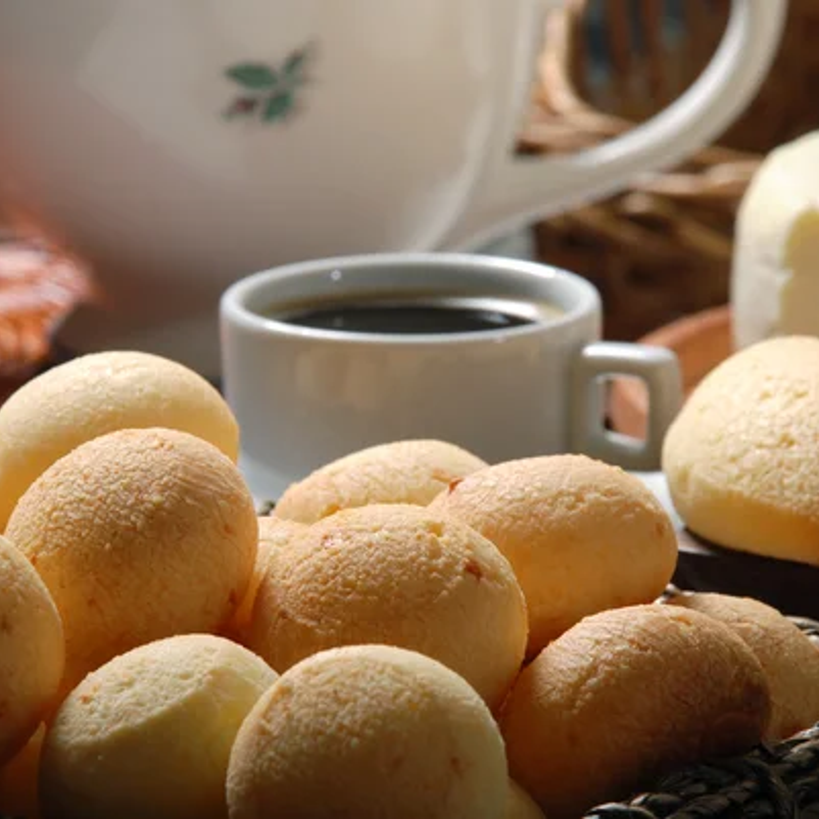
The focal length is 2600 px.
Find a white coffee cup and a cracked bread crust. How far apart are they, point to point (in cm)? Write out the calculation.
White coffee cup: at (429, 372), depth ~ 48.8 cm
Cracked bread crust: at (793, 458), depth ~ 43.7 cm
Gap across the image ~ 6.3 cm
Depth gap = 48.8 - 43.7 = 5.1 cm
Straight-line distance = sqrt(gap across the image**2 + depth gap**2) = sqrt(6.3**2 + 5.1**2) = 8.1 cm
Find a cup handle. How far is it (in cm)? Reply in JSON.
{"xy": [595, 401], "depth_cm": 50.8}
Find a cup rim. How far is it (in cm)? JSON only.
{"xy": [409, 260], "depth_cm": 53.9}
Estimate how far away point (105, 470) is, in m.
0.366
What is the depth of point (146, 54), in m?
0.553
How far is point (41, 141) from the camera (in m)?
0.568
